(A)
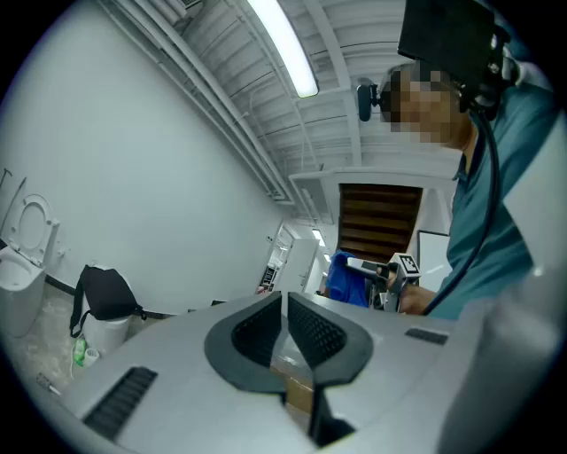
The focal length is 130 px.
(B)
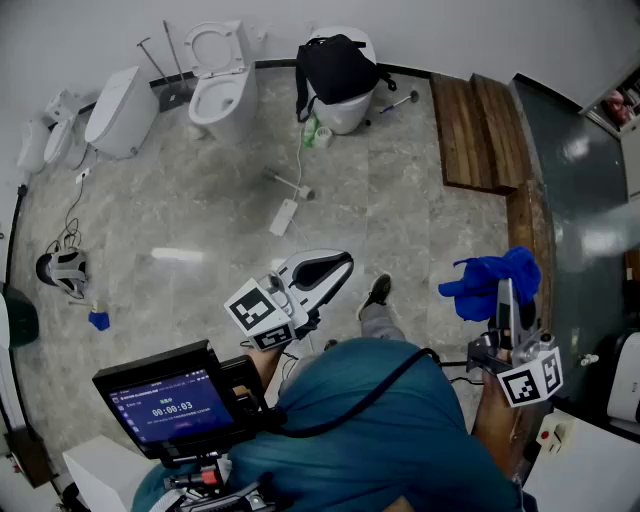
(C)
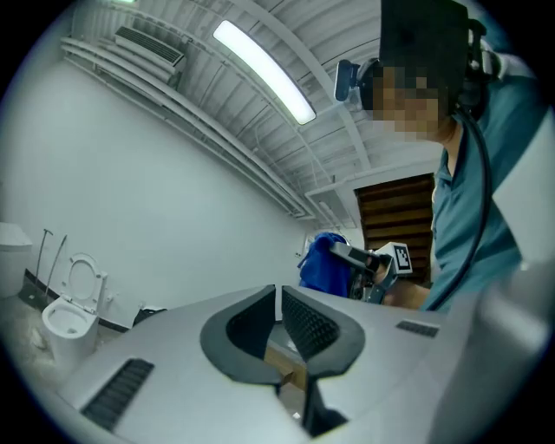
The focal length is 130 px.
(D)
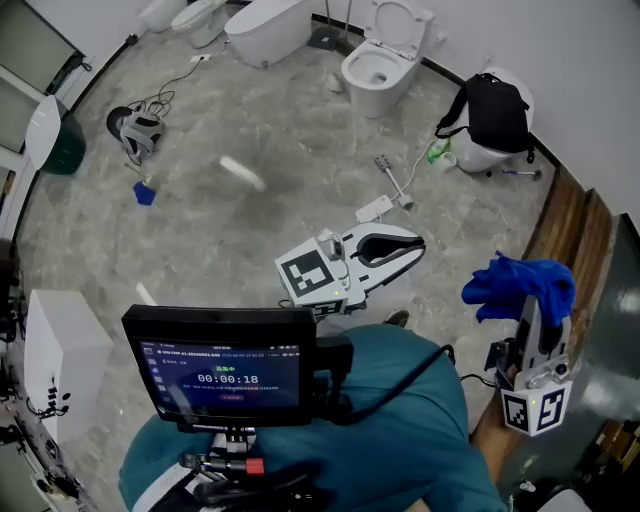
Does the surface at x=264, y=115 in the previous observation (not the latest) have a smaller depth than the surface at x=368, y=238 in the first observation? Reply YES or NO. YES
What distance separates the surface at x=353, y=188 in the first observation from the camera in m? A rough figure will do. 2.1
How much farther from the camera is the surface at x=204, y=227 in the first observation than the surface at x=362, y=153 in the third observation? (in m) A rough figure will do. 0.3
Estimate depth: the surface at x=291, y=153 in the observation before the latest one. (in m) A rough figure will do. 1.8
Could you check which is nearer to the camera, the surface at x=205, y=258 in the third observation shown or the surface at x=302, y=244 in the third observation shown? surface at x=205, y=258 in the third observation shown
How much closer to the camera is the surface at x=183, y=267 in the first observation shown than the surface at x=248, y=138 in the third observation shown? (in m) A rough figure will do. 0.3
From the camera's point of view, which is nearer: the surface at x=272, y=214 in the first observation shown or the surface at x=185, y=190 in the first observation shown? surface at x=185, y=190 in the first observation shown
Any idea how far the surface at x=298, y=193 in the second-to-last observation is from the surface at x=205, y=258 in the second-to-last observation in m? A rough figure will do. 2.0
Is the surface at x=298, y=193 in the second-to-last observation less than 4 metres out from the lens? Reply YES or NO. YES
